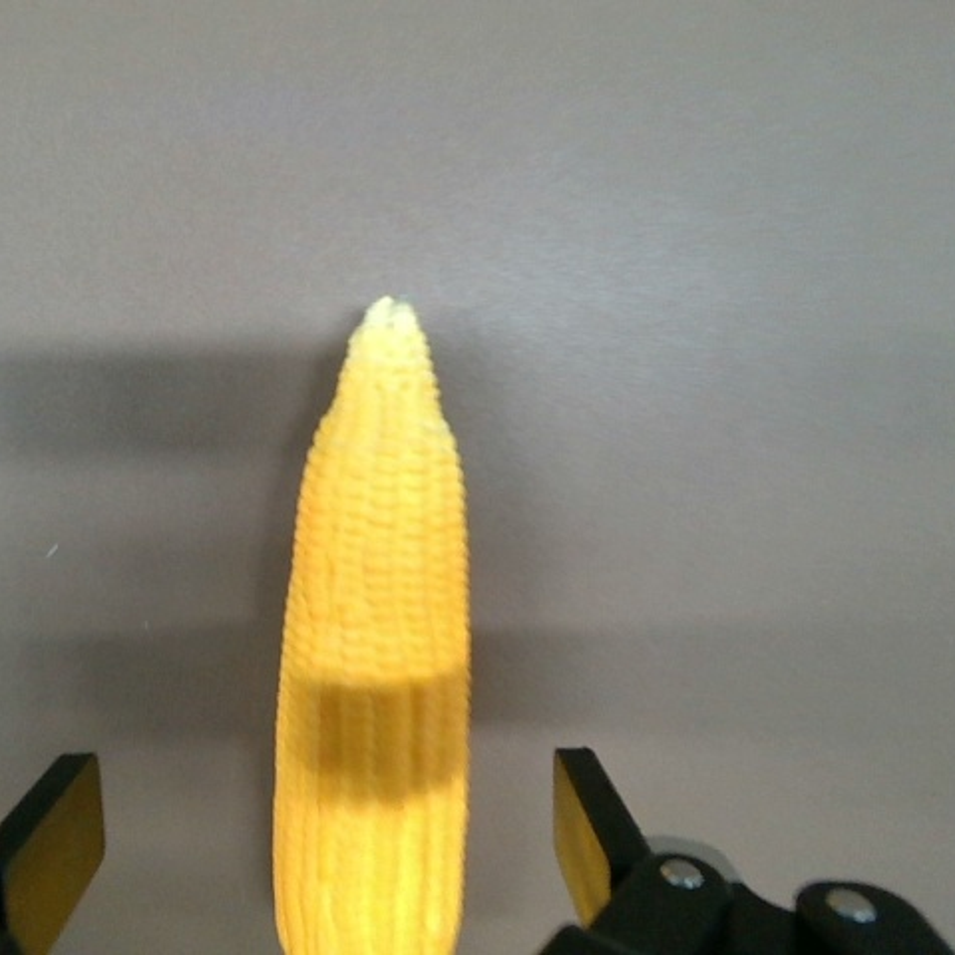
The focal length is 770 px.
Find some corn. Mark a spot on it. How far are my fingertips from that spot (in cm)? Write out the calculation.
Where the fingertips would meet: at (330, 761), depth ≈ 16.4 cm
Corn: at (373, 675), depth ≈ 17.1 cm
Forward = object depth - fingertip depth = 17.1 - 16.4 = 0.7 cm
Right of the fingertips ≈ 0.9 cm
Down from the fingertips ≈ -1.7 cm
Straight-line distance = sqrt(forward^2 + right^2 + down^2) = sqrt(0.7^2 + 0.9^2 + (-1.7)^2) = 2.0 cm
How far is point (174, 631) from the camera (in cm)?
21.7
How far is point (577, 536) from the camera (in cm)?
21.0
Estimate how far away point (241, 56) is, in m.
0.191
